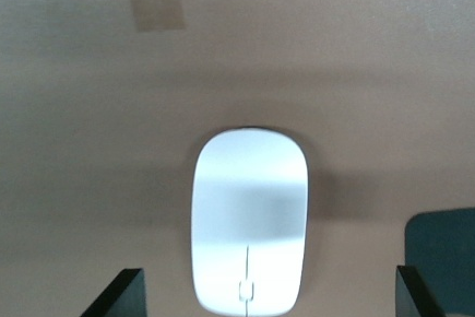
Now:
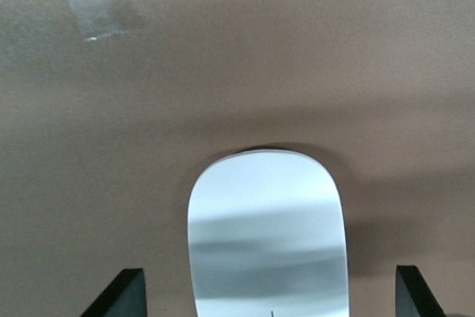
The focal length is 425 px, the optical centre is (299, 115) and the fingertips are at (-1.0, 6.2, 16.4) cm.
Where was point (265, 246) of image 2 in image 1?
[250, 200]
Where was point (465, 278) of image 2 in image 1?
[393, 244]
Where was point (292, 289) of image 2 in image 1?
[265, 233]
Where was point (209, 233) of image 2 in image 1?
[210, 188]
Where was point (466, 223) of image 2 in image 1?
[399, 203]
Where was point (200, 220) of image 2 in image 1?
[204, 178]
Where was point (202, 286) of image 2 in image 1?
[199, 228]
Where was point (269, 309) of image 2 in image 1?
[246, 244]
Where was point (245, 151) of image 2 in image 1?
[243, 128]
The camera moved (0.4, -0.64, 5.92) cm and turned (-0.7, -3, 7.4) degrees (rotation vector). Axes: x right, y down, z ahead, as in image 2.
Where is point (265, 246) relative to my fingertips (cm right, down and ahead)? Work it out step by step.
Match in image 1: (250, 200)
Lens distortion: small
Without the rotation = (250, 200) rotated by (0.7, 3, -7.4) degrees = (283, 198)
Disparity in y = 198 - 246 = -48 px
Pixels from centre = 198 - 115 = 83 px
Depth = (focal length * move down - pixels from centre * move ahead) / disparity = (425 * (-0.64) - 83 * 5.92) / (-48) = (-272 - 491.36) / (-48) = -763.36 / (-48) = 15.9 cm
Right of the camera = (x - centre x) * depth / focal length = (265 - 299) * 15.9 / 425 = -1.3 cm
Down from the camera = (y - centre y) * depth / focal length = (246 - 115) * 15.9 / 425 = 4.9 cm
From the fingertips = (right, down, depth) - fingertips = (-1.3, 4.9, 15.9) - (-1.0, 6.2, 16.4) = (-0.3, -1.3, -0.5) cm
Would closing now pinch that exact spot? maybe
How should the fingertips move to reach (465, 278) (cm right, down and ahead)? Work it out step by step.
Match in image 1: (393, 244)
Lens distortion: small
Without the rotation = (393, 244) rotated by (0.7, 3, -7.4) degrees = (432, 225)
Disparity in y = 225 - 278 = -53 px
Pixels from centre = 225 - 115 = 110 px
Depth = (focal length * move down - pixels from centre * move ahead) / disparity = (425 * (-0.64) - 110 * 5.92) / (-53) = (-272 - 651.2) / (-53) = -923.2 / (-53) = 17.4 cm
Right of the camera = (x - centre x) * depth / focal length = (465 - 299) * 17.4 / 425 = 6.8 cm
Down from the camera = (y - centre y) * depth / focal length = (278 - 115) * 17.4 / 425 = 6.7 cm
From the fingertips = (right, down, depth) - fingertips = (6.8, 6.7, 17.4) - (-1.0, 6.2, 16.4) = (7.8, 0.5, 1.0) cm
Would closing now pinch that exact spot? no
